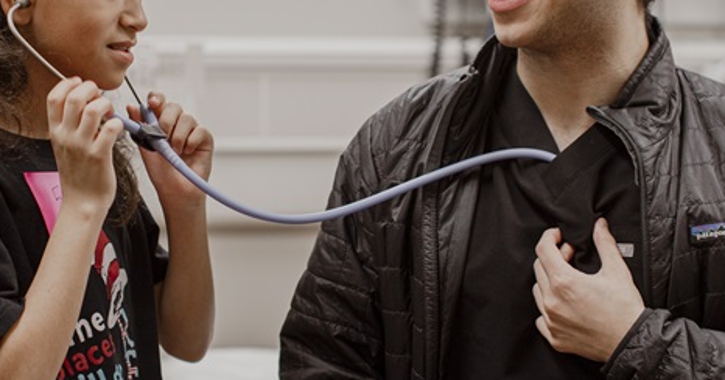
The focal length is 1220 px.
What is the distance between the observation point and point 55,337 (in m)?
1.15

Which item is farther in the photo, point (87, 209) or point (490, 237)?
point (490, 237)

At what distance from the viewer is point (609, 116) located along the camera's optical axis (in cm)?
150

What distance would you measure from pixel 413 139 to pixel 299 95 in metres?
1.21

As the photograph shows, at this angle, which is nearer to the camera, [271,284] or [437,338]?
[437,338]

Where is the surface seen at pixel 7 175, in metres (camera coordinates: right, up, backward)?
(-0.37, 0.02, -1.25)

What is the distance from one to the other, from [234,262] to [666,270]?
150 centimetres

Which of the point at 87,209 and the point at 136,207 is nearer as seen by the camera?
the point at 87,209

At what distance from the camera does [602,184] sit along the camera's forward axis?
4.99ft

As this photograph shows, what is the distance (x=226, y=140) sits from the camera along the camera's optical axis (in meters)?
2.75

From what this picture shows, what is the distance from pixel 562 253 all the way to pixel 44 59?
0.64 metres

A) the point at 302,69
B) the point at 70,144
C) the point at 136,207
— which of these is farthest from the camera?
the point at 302,69

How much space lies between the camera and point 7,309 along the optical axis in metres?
1.15

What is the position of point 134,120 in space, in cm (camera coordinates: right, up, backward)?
(-26, 8, -138)

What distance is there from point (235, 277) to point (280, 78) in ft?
1.54

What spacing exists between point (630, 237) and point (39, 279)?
71 centimetres

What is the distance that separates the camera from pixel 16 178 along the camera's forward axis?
1.26 m

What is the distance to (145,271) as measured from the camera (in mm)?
1412

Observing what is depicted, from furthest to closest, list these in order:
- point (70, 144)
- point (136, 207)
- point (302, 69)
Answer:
point (302, 69) > point (136, 207) > point (70, 144)

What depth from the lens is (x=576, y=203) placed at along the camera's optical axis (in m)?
1.51

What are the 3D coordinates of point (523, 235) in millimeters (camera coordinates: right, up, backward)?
(198, -56, -1521)

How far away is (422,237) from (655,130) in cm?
31

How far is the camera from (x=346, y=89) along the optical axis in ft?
9.20
